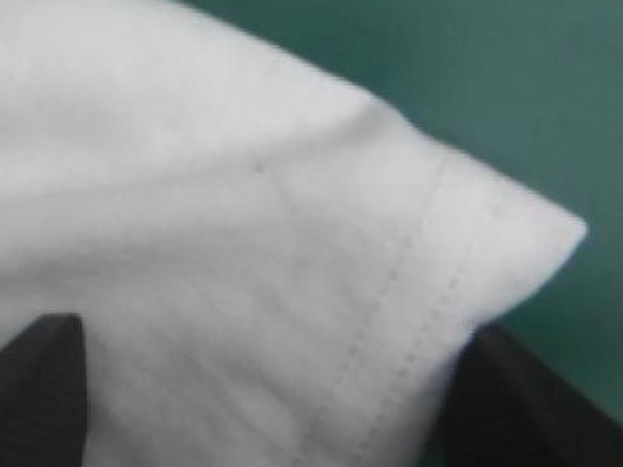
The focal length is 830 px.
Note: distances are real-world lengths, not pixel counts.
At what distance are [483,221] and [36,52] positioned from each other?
0.07 m

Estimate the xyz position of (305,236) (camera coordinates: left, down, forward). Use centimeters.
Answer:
(0.1, 0.0, 11.7)

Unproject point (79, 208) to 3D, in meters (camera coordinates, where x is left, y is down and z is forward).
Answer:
(0.033, -0.004, 0.117)

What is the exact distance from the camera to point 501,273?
11.8cm

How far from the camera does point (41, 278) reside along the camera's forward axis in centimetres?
12.1

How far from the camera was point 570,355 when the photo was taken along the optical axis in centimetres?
12.8

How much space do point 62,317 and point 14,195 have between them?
0.76 inches

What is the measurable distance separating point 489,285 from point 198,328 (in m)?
0.04

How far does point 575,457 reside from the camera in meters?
0.09

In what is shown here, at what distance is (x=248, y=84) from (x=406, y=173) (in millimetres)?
26

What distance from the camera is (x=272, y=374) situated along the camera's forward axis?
0.392 ft

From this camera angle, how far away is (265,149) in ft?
0.38

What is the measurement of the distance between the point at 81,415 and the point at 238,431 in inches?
0.89

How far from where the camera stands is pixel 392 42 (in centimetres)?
11.9

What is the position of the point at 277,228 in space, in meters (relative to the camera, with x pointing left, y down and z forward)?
(0.005, -0.001, 0.117)

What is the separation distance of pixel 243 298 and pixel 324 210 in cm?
1.7

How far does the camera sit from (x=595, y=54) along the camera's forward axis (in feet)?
0.39

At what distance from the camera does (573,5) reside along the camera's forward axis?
0.12m
